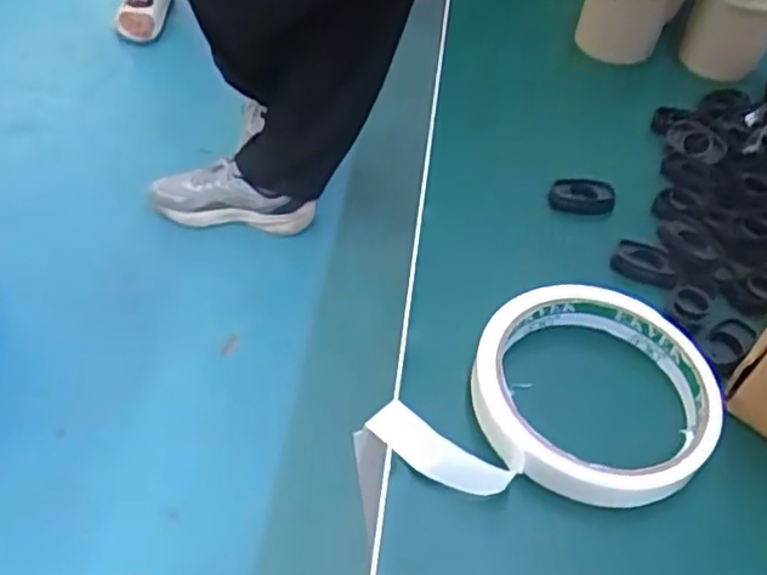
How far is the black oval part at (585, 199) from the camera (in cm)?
37.7
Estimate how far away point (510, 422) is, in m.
0.28
